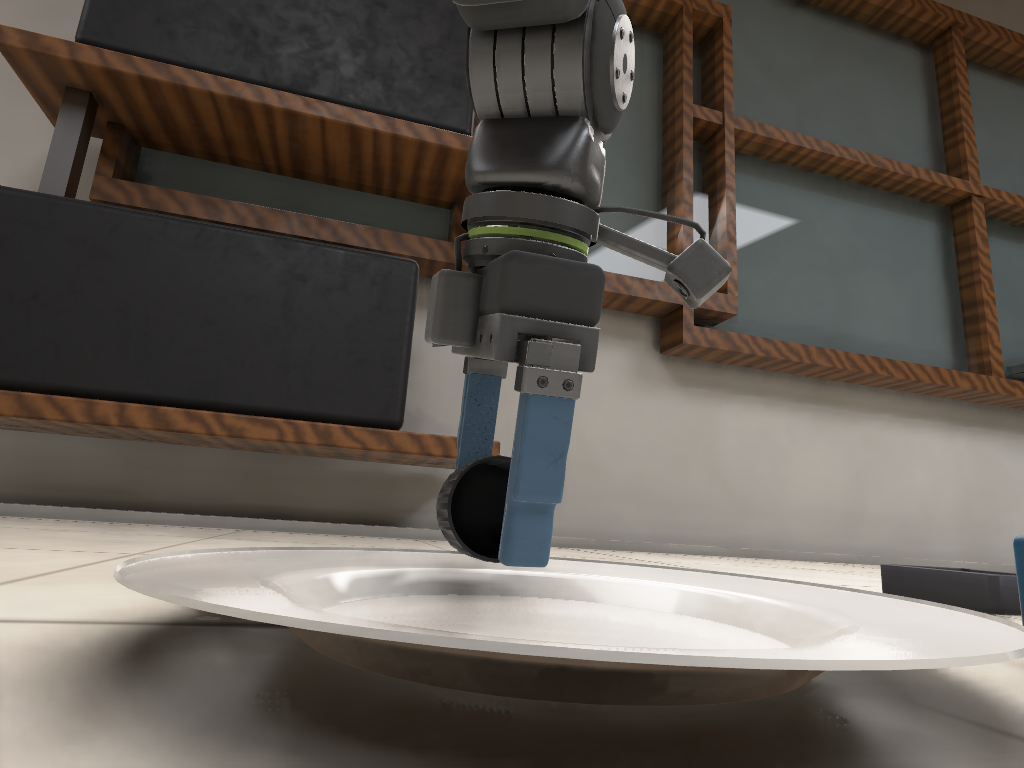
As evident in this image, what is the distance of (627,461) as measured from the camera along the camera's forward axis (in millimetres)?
1523

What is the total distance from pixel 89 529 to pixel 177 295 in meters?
0.428

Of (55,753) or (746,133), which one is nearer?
(55,753)

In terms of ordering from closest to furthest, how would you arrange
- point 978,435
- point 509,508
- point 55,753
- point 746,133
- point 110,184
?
point 55,753, point 509,508, point 110,184, point 746,133, point 978,435

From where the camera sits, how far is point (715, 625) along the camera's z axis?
10.01 inches

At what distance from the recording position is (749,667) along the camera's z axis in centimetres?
9.3

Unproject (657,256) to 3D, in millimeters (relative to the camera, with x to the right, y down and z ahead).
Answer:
(73, -64, 305)

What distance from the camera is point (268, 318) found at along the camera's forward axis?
41.81 inches

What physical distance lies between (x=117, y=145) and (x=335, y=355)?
641 millimetres

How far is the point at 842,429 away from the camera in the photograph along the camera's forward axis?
1.736 m

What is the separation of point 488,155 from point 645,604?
228 millimetres

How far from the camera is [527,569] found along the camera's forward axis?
32.7 centimetres

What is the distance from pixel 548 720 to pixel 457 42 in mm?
1409

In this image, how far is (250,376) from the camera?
1035mm

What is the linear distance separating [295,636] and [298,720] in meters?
0.087

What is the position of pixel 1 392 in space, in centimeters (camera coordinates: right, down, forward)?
(-77.6, 1.3, 91.9)

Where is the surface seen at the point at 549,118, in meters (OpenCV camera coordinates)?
(0.018, -0.126, 0.287)

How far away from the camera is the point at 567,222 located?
280mm

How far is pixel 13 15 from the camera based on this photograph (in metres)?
1.317

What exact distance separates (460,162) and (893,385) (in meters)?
1.384

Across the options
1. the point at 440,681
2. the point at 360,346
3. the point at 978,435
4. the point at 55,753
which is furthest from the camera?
the point at 978,435

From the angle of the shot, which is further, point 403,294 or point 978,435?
point 978,435

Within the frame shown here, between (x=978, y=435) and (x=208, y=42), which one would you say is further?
(x=978, y=435)
